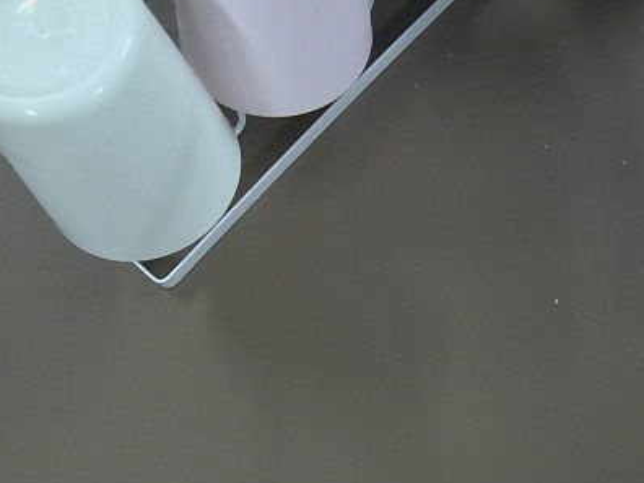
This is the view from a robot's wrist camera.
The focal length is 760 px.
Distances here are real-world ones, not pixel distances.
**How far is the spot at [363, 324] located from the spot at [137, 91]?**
17.7 centimeters

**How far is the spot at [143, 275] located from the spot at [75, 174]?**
14.8 centimeters

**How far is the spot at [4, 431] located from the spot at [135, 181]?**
18.8 centimeters

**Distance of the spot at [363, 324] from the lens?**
37.1 centimeters

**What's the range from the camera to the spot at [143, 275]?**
38.6 centimeters

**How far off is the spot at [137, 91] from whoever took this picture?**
23.6 centimeters

